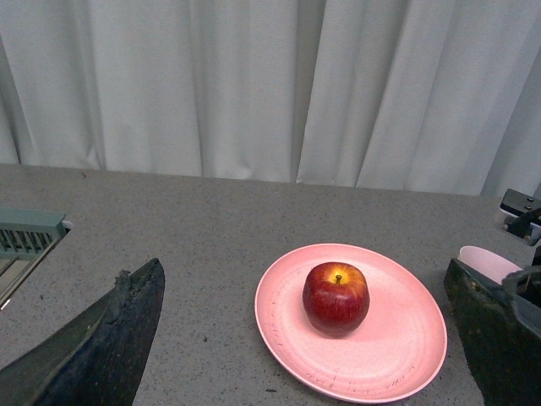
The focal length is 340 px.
### Would you mind estimating how wide the apple seen at (335, 292) is, in inches? Return JSON.
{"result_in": 2.8}

### Camera-to-apple seen at (335, 292) range, in inches? Return JSON.
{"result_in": 14.2}

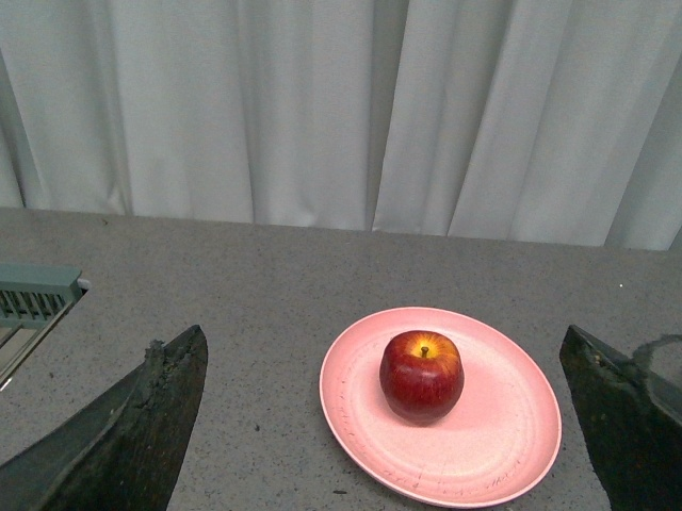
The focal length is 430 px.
### Would you mind estimating how wide the plate seen at (491, 449) is, in inches? Return JSON.
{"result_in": 8.7}

### Camera-to-apple seen at (420, 372) range, in inches? Return JSON.
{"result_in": 14.2}

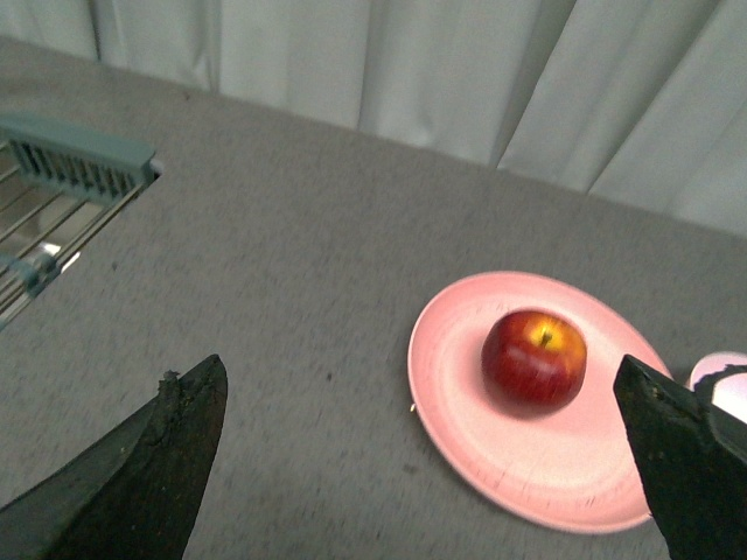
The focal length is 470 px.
### Camera-to-apple seen at (532, 356) range, in inches? Return JSON.
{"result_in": 12.8}

